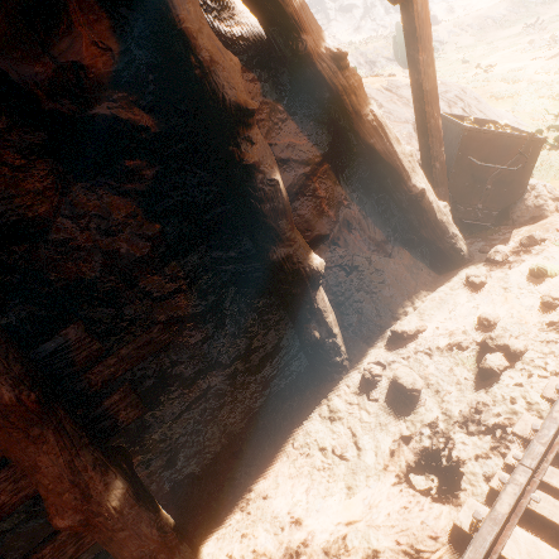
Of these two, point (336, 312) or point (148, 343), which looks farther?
point (336, 312)

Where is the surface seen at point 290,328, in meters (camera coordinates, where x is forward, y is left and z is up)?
(3.88, -0.13, -0.47)

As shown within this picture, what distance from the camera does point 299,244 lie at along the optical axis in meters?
3.19

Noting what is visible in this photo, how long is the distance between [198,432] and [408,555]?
193cm

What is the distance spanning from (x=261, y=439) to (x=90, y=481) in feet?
5.25

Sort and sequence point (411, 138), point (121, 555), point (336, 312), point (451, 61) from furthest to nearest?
point (451, 61) > point (411, 138) > point (336, 312) > point (121, 555)

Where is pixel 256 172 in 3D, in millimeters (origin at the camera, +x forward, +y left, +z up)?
(2892, 147, 758)

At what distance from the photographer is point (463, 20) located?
29.7m

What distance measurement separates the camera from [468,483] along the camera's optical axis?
2609 millimetres

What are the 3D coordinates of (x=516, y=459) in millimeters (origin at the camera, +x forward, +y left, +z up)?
(2515, -1569, -1191)

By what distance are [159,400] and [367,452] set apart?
173 centimetres

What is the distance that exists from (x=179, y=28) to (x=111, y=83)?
1.73ft

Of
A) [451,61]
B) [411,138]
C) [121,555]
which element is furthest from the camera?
[451,61]

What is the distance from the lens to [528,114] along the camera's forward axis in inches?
395

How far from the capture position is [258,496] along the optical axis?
3247 millimetres

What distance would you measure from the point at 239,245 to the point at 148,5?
1686mm

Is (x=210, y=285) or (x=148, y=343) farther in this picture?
(x=210, y=285)

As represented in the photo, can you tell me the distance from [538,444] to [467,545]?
0.77 meters

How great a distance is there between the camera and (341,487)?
9.96 ft

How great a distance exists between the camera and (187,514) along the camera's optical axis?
3.42 metres

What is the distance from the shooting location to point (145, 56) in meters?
2.65

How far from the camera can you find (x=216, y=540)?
10.1ft
